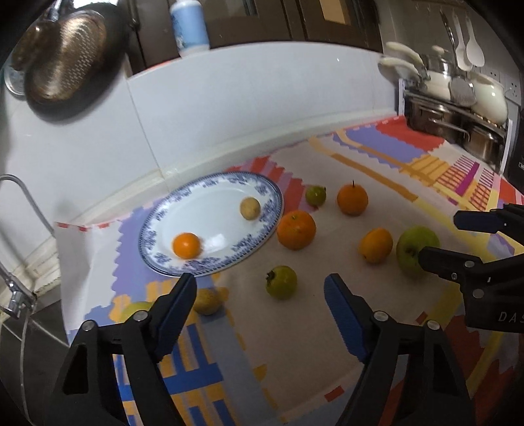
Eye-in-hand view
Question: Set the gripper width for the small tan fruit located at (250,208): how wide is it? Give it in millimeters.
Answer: Just about 26 millimeters.

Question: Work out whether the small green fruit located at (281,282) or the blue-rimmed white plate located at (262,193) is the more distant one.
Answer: The blue-rimmed white plate, by depth.

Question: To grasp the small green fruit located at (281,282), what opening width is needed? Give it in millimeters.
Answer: It measures about 26 millimeters.

